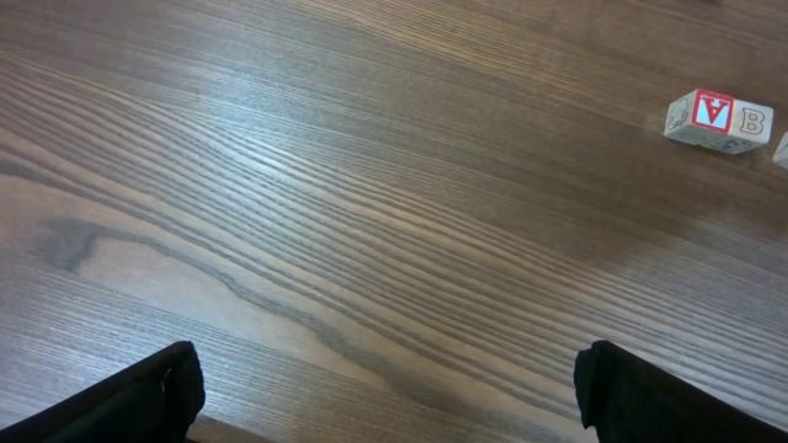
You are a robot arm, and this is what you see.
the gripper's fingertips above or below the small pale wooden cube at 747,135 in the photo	below
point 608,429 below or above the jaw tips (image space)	below
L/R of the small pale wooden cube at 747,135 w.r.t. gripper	right
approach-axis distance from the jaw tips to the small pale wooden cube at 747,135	9 in
